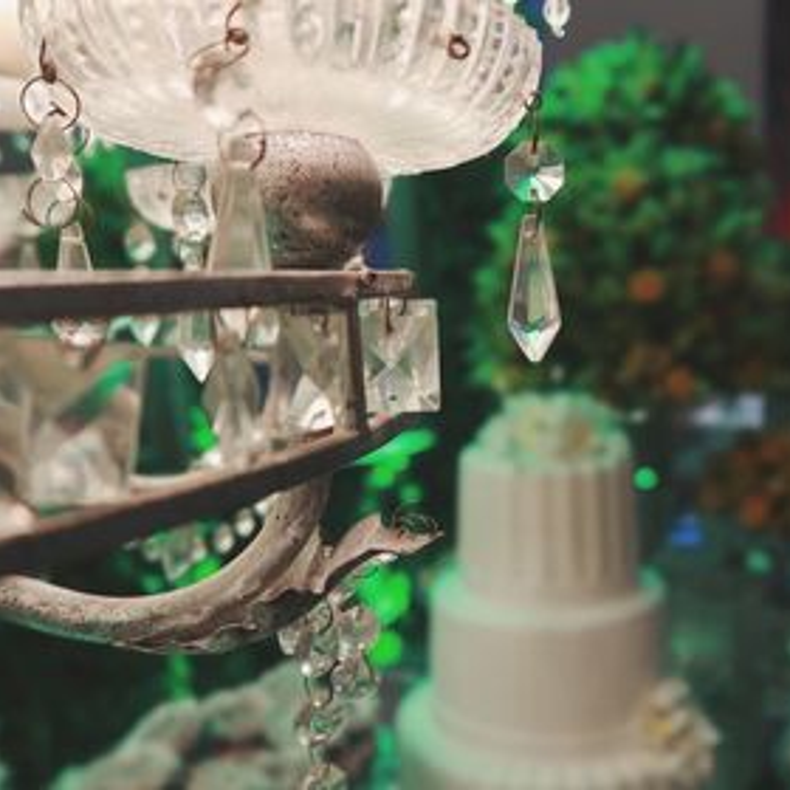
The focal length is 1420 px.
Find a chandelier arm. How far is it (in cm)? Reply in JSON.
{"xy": [213, 599], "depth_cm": 37.5}
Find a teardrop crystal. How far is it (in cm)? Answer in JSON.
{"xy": [534, 294], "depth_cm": 38.5}
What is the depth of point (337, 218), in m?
0.369
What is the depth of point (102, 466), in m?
0.278
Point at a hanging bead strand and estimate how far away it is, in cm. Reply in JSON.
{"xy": [57, 184], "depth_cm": 38.4}
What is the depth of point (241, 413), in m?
0.301
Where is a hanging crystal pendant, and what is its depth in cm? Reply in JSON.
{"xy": [238, 238], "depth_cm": 31.6}
